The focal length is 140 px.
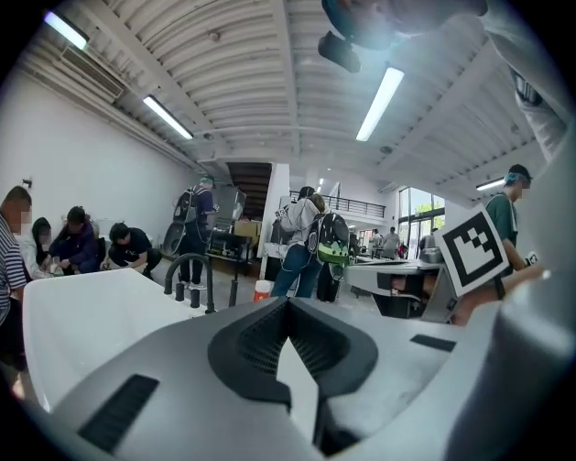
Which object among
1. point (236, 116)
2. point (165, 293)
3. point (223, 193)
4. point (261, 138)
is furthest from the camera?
point (223, 193)

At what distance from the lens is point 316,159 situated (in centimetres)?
286.7

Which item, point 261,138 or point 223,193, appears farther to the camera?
point 223,193

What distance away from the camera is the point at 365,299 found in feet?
7.760

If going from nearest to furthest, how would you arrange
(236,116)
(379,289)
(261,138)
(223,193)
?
(379,289)
(236,116)
(261,138)
(223,193)

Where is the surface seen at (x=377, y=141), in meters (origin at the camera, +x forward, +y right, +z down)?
(2.026, 1.638, -1.620)

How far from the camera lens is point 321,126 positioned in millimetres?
2039

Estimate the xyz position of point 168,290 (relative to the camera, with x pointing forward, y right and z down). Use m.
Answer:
(0.572, -0.630, 0.318)

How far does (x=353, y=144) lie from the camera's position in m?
2.292

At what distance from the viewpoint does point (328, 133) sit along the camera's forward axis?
2166 millimetres

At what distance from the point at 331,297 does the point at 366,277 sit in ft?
7.730

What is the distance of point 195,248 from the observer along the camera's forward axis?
1704 millimetres

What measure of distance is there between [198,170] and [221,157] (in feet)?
4.562

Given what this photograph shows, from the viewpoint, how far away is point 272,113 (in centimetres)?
186.6

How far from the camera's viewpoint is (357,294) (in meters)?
2.471

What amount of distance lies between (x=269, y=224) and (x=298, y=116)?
222.5 centimetres

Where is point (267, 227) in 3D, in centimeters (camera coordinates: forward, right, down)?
(313.3, -45.8, -6.2)

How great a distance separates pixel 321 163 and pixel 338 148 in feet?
1.607

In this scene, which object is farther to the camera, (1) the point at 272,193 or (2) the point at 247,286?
(1) the point at 272,193

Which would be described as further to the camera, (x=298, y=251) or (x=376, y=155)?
(x=376, y=155)

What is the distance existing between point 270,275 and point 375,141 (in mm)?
3098

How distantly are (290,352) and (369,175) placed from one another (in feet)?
11.470

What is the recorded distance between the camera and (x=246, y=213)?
4902 mm
